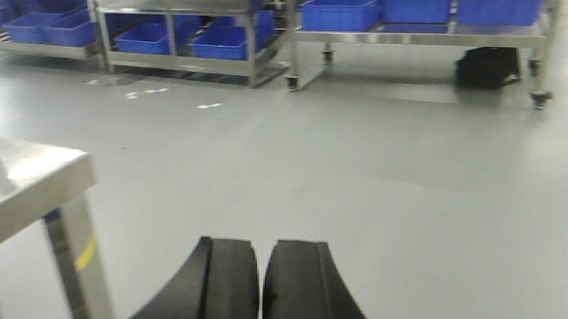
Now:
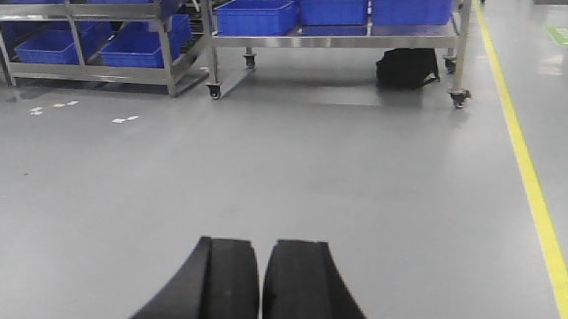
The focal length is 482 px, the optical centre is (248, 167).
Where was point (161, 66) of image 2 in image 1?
[245, 59]
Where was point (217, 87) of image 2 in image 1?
[296, 80]
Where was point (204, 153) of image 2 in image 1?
[281, 142]
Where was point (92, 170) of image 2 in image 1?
[177, 150]
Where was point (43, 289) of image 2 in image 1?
[131, 249]
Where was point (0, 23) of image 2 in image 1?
[106, 15]
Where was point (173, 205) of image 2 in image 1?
[249, 186]
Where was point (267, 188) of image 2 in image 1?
[339, 178]
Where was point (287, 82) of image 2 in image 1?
[368, 78]
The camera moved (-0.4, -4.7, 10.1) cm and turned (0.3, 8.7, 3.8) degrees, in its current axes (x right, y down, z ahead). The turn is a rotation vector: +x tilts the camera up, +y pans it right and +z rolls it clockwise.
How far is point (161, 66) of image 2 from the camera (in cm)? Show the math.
In image 1: (245, 59)
Lens distortion: small
Without the rotation = (245, 59) rotated by (-0.3, -8.7, -3.8) degrees = (164, 63)
Shift in x = 164 - 161 = 3 px, too small to triangulate
Depth by eye ≈ 300.8 cm
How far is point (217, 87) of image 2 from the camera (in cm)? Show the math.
In image 1: (296, 80)
Lens distortion: small
Without the rotation = (296, 80) rotated by (-0.3, -8.7, -3.8) degrees = (217, 82)
Shift in y = 82 - 87 = -5 px, too small to triangulate
Depth by eye ≈ 292.3 cm
